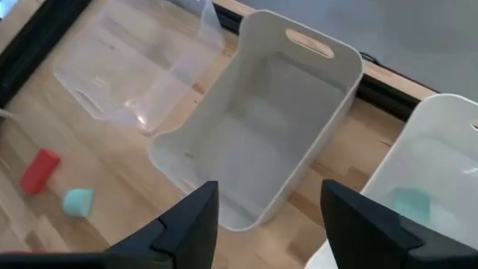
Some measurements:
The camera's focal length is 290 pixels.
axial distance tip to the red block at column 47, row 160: 11.5 in
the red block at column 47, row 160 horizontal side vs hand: left
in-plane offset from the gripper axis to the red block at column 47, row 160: 11.9 in to the left / 4.7 in down
